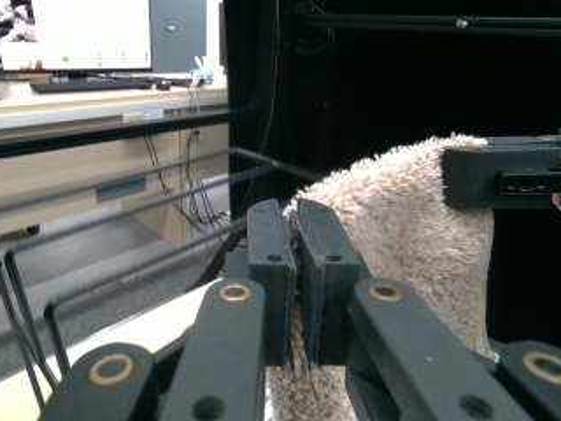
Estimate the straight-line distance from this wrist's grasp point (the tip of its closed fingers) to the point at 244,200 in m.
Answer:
1.446

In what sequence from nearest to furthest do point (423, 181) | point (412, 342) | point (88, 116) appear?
1. point (412, 342)
2. point (423, 181)
3. point (88, 116)

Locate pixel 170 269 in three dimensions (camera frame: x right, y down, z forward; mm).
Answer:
(-484, 259, 1642)

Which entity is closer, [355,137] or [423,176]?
[423,176]

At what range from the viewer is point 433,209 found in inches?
6.34

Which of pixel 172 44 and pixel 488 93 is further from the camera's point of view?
pixel 172 44

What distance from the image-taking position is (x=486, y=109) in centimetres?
112.2

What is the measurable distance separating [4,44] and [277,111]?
1021mm

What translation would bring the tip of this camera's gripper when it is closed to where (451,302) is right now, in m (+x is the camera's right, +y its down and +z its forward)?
(0.072, 0.032, 0.053)

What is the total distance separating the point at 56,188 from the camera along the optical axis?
1.281 meters

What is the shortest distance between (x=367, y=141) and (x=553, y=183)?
1312 mm

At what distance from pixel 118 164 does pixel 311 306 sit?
58.97 inches

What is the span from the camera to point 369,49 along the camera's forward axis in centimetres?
131.6

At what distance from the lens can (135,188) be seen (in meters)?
1.518

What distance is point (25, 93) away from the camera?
4.064 ft

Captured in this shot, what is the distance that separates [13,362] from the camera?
43.95 inches

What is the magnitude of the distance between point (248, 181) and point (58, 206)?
0.705m

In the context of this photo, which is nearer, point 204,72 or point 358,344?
point 358,344

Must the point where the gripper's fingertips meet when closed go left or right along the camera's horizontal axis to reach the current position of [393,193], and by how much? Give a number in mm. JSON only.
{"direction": "right", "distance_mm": 44}

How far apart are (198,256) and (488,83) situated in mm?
1288

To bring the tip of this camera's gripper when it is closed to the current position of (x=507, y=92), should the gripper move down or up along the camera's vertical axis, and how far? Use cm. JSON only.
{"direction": "up", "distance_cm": 32.6}

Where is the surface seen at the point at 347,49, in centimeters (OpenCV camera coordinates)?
(23.5, -56.8, 136.6)

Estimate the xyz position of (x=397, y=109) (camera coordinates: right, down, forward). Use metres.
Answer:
(0.388, -0.339, 1.311)

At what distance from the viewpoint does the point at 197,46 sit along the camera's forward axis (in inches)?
182.13

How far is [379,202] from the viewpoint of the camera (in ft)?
0.502

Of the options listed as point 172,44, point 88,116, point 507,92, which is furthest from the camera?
point 172,44
